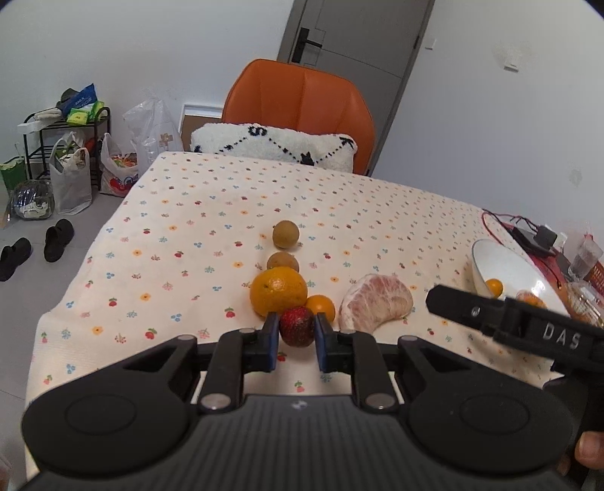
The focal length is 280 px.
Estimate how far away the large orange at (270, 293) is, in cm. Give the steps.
True span ≈ 3.9 cm
Opposite edges: (250, 301), (304, 280)
Span in pixels = √((304 - 250)² + (301 - 280)²) = 58 px
Distance = focal length × true span / span in pixels = 280 × 3.9 / 58 = 18.8 cm
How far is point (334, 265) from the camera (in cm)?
27.0
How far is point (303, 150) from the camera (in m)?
0.75
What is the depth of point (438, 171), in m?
1.38
